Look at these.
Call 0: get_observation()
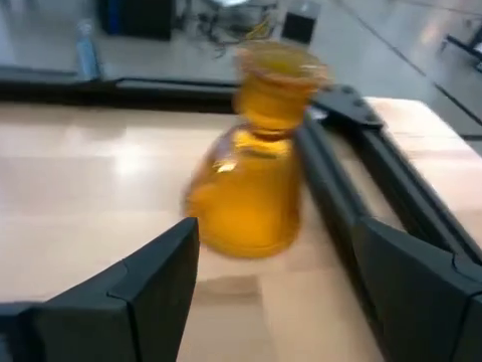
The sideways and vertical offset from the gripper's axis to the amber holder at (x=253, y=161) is 11 mm left and 9 mm up.
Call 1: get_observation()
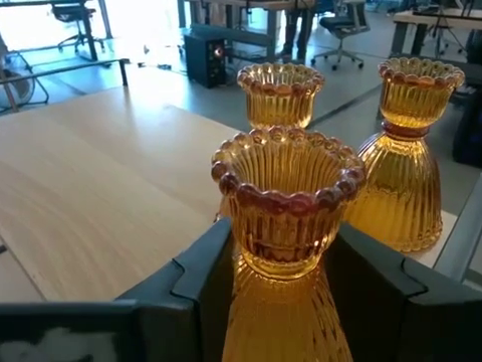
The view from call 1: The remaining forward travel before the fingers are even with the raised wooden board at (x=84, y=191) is 110 mm.
